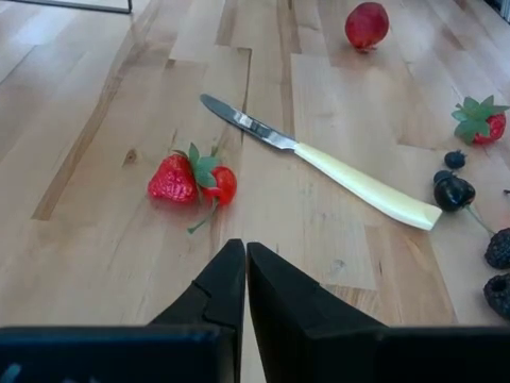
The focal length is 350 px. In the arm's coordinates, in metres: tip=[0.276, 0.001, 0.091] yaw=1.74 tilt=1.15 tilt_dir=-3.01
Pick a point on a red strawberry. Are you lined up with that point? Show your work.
Red strawberry: pixel (172, 185)
Where the gripper would land, going straight down: (221, 360)
Error right in the picture ≈ -0.033 m
Error up in the picture ≈ 0.097 m
Picture right, in the arm's axes = (cos(yaw), sin(yaw)) = (cos(1.74), sin(1.74)) = (-0.168, 0.986)
Picture up, in the arm's axes = (-sin(yaw), cos(yaw)) = (-0.986, -0.168)
Move = error right × picture right + error up × picture up = -0.033 × (-0.168, 0.986) + 0.097 × (-0.986, -0.168) = (-0.090, -0.049) m
Goal = tip + move = (0.276, 0.001) + (-0.090, -0.049) = (0.186, -0.048) m
Distance to move = √((-0.090)² + (-0.049)²) = 0.102 m
Lined up (within 0.02 m)? 0.102 ≥ 0.02, so no
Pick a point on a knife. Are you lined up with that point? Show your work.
Knife: pixel (406, 209)
Where the gripper would land, going straight down: (221, 360)
Error right in the picture ≈ 0.123 m
Error up in the picture ≈ 0.093 m
Picture right, in the arm's axes = (cos(yaw), sin(yaw)) = (cos(1.74), sin(1.74)) = (-0.168, 0.986)
Picture up, in the arm's axes = (-sin(yaw), cos(yaw)) = (-0.986, -0.168)
Move = error right × picture right + error up × picture up = 0.123 × (-0.168, 0.986) + 0.093 × (-0.986, -0.168) = (-0.112, 0.106) m
Goal = tip + move = (0.276, 0.001) + (-0.112, 0.106) = (0.164, 0.107) m
Distance to move = √((-0.112)² + 0.106²) = 0.154 m
Lined up (within 0.02 m)? 0.154 ≥ 0.02, so no
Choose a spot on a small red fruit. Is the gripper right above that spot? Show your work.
Small red fruit: pixel (366, 28)
Where the gripper would land, going straight down: (221, 360)
Error right in the picture ≈ 0.162 m
Error up in the picture ≈ 0.339 m
Picture right, in the arm's axes = (cos(yaw), sin(yaw)) = (cos(1.74), sin(1.74)) = (-0.168, 0.986)
Picture up, in the arm's axes = (-sin(yaw), cos(yaw)) = (-0.986, -0.168)
Move = error right × picture right + error up × picture up = 0.162 × (-0.168, 0.986) + 0.339 × (-0.986, -0.168) = (-0.361, 0.103) m
Goal = tip + move = (0.276, 0.001) + (-0.361, 0.103) = (-0.085, 0.104) m
Distance to move = √((-0.361)² + 0.103²) = 0.375 m
Lined up (within 0.02 m)? 0.375 ≥ 0.02, so no
